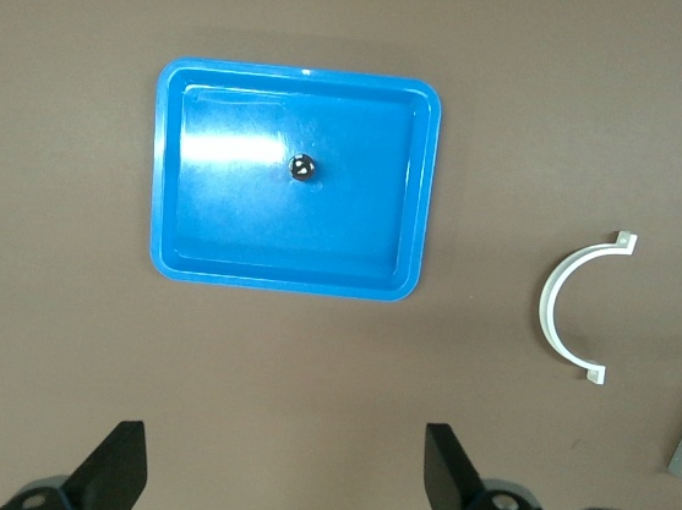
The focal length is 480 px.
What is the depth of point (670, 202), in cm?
59.3
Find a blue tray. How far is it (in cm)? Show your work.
Pixel: (175, 247)
Edge pixels: (153, 165), (430, 193)
Size in the image = sqrt((430 - 153)**2 + (193 - 165)**2) = 278 px
Physical size ~ 33.4 cm
Distance from the camera = focal length * physical size / size in the image = 480 * 33.4 / 278 = 57.7 cm
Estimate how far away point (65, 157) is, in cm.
59.1
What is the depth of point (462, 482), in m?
0.12
